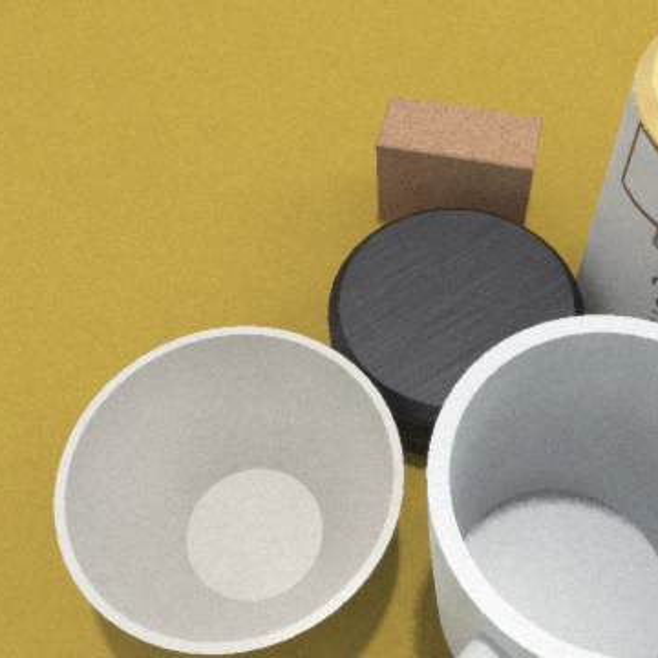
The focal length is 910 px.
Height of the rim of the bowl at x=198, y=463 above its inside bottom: 1.9 in
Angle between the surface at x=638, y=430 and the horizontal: 87°
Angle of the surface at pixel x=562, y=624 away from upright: 90°
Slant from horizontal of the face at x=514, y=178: 90°
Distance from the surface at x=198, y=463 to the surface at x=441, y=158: 5.3 in
